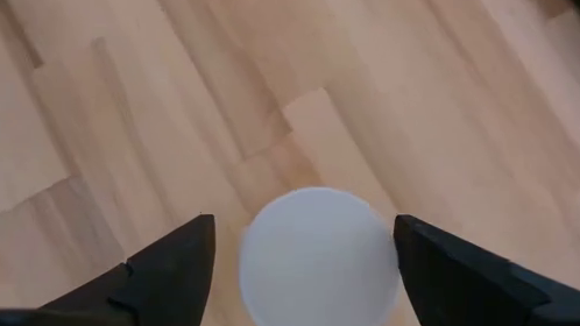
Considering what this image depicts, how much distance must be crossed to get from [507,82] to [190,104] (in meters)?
0.15

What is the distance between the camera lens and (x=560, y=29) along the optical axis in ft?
0.64

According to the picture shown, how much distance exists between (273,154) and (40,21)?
0.408 ft

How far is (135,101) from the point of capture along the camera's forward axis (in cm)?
16.9

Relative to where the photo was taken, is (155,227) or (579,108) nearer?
(155,227)

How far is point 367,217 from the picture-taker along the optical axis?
10.6 cm

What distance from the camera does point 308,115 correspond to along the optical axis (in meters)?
0.18

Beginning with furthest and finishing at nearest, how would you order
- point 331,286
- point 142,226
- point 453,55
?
point 453,55 > point 142,226 > point 331,286

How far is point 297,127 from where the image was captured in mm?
176

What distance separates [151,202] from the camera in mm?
165

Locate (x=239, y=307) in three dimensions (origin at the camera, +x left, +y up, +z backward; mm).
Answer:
(22, -63, -164)

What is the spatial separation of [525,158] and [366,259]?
0.12 meters

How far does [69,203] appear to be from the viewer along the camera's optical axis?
16.1 centimetres

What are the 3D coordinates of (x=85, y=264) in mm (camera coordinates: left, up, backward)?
(89, -44, -159)

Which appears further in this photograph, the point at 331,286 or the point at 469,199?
the point at 469,199

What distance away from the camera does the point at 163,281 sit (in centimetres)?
6.7

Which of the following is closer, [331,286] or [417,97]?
[331,286]

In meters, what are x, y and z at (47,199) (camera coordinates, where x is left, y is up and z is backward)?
(0.107, -0.016, -0.160)

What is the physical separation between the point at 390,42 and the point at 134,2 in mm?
124

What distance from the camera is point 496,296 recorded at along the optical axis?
0.07 metres

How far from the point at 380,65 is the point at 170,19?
4.01 inches

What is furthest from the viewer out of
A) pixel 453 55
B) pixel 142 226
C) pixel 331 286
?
pixel 453 55

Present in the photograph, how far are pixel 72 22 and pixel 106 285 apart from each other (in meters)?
0.15
